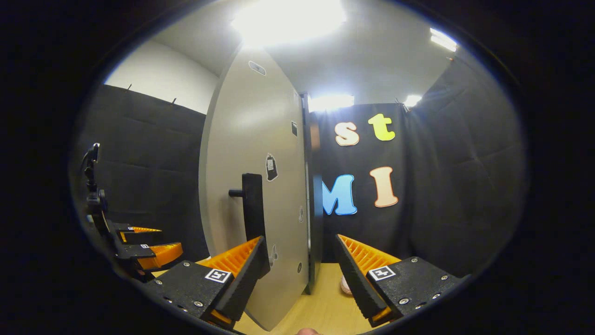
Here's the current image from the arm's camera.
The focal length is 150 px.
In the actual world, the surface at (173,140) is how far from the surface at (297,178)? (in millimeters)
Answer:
1032 mm
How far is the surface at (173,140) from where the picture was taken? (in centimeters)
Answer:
77.2 cm
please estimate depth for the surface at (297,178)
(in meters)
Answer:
0.371 m
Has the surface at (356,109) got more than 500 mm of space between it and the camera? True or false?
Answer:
true
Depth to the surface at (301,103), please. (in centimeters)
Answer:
47.3 cm
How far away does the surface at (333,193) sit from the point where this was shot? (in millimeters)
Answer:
921 mm
